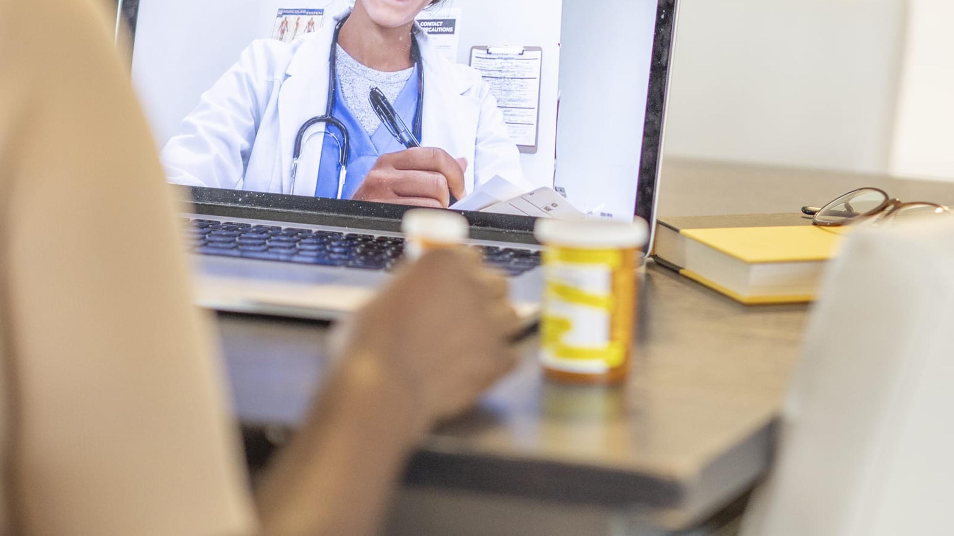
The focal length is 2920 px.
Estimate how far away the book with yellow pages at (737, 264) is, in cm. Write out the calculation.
Edges: (653, 248), (841, 242)
Physical span ≈ 11.0 cm
Span in pixels = √((841 − 653)² + (248 − 242)²) = 188 px
Distance = focal length × physical span ÷ span in pixels = 2920 × 11.0 ÷ 188 = 170.9 cm
